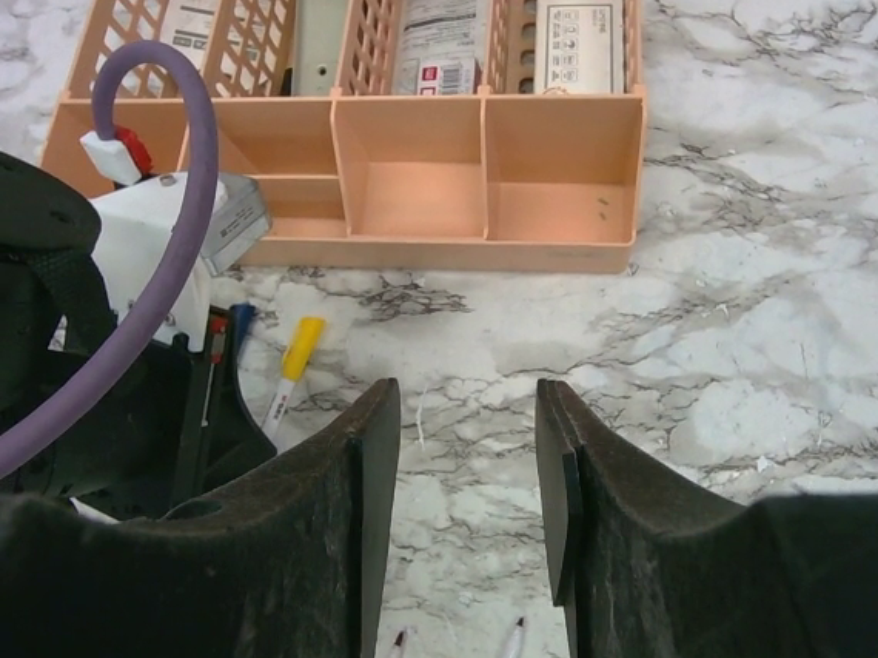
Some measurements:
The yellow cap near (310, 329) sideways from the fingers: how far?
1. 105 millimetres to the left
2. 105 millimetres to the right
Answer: 1
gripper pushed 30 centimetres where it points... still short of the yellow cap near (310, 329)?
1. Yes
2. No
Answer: 2
